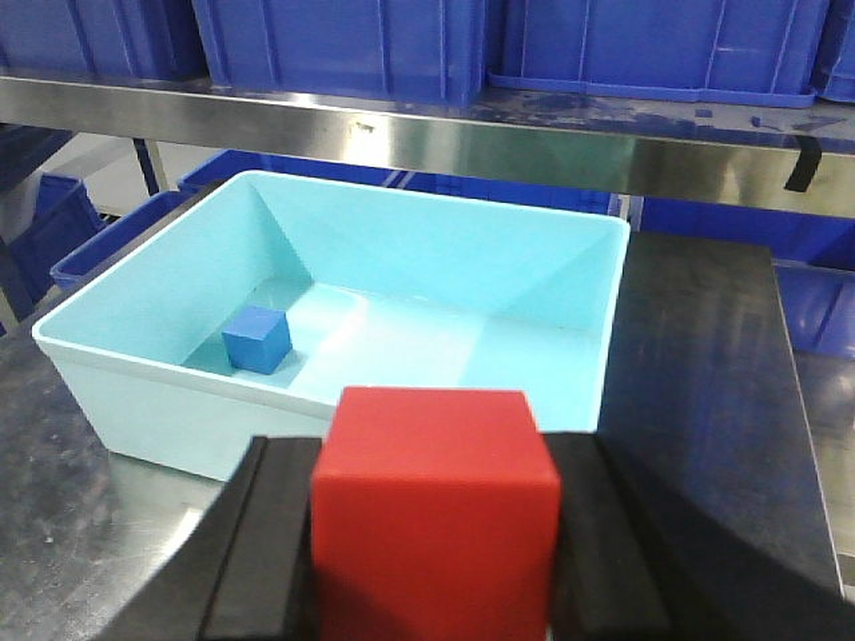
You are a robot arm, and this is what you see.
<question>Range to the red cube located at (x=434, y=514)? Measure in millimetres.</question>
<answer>88 mm</answer>
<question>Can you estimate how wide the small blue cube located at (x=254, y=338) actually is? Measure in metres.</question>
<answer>0.055 m</answer>
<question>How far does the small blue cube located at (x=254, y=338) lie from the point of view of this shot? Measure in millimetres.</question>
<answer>474 mm</answer>
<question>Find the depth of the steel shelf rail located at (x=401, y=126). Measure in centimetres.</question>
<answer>66.6 cm</answer>
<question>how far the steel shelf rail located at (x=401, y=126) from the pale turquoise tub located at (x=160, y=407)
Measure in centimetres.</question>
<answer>39.3 cm</answer>
